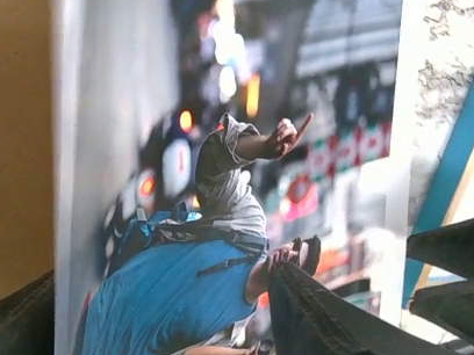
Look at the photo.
left or right of the jaws: the blue strip
A) right
B) left

A) right

How far forward, along the gripper's axis, is the blue strip from the tips of the jaws?
A) 154 mm
B) 94 mm

A) 154 mm

